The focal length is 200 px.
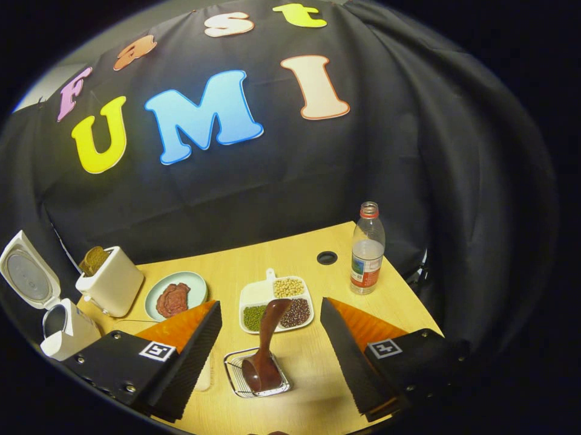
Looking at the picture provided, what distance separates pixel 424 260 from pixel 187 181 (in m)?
0.973

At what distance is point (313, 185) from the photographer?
2.099ft

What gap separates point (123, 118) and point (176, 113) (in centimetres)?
24.3

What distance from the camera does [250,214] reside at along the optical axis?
0.654m

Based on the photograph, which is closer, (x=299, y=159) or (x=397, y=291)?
(x=397, y=291)

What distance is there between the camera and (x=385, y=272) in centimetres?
41.1

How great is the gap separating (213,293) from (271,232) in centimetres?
32.6

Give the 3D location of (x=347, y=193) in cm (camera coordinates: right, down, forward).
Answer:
(20.3, -9.8, 66.8)

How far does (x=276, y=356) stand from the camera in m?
0.272

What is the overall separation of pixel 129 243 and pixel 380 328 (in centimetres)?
91.4

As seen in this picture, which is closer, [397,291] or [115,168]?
[397,291]

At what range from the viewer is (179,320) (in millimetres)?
93

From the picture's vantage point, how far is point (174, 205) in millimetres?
599

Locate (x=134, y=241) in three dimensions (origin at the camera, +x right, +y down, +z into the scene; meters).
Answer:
(-0.654, 0.117, 0.623)

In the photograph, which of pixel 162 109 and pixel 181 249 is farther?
pixel 181 249

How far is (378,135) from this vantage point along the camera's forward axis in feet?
1.824

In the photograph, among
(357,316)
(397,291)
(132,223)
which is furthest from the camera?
(132,223)

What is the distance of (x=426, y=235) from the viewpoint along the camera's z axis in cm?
61.8

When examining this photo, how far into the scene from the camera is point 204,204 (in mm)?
615

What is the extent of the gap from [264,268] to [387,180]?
0.520 meters

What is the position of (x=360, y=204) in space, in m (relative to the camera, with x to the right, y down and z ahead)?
(0.262, -0.055, 0.692)

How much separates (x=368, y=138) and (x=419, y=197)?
292 mm

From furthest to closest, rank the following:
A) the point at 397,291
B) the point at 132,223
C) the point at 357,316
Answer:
the point at 132,223
the point at 397,291
the point at 357,316
